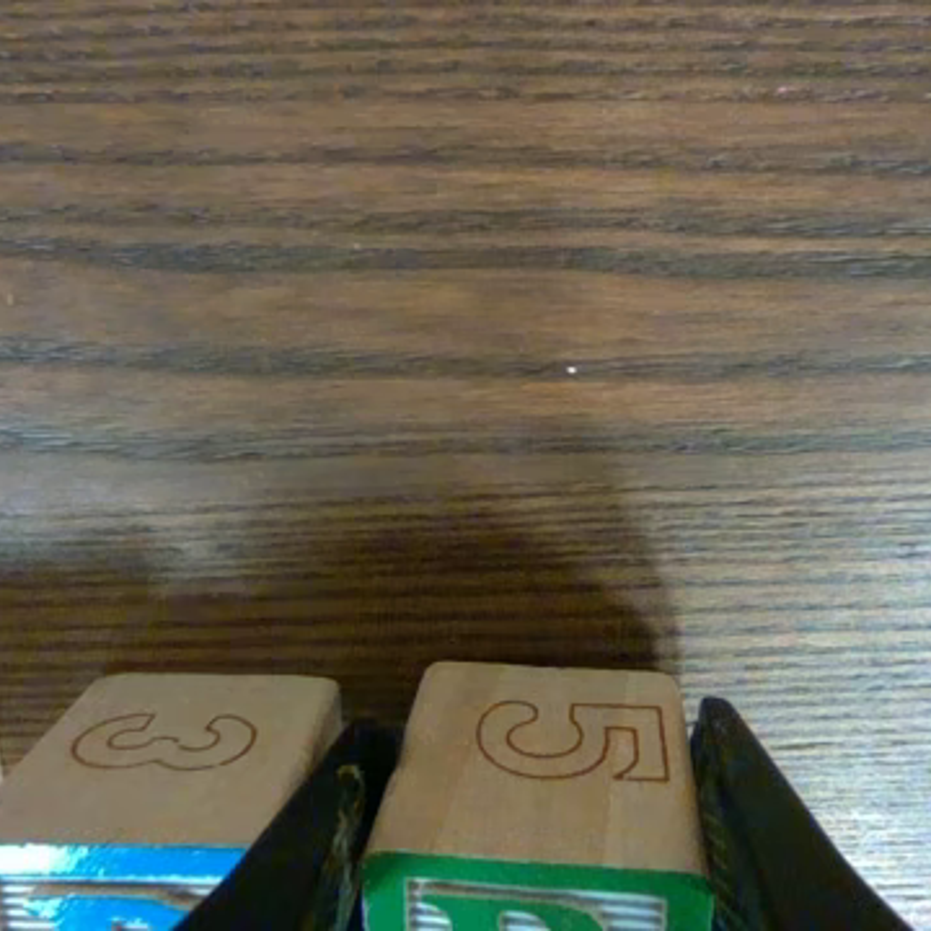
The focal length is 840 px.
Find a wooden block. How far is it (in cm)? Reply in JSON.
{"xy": [534, 836], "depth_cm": 7.3}
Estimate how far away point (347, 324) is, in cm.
9.2
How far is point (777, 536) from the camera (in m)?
0.098
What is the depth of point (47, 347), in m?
0.093
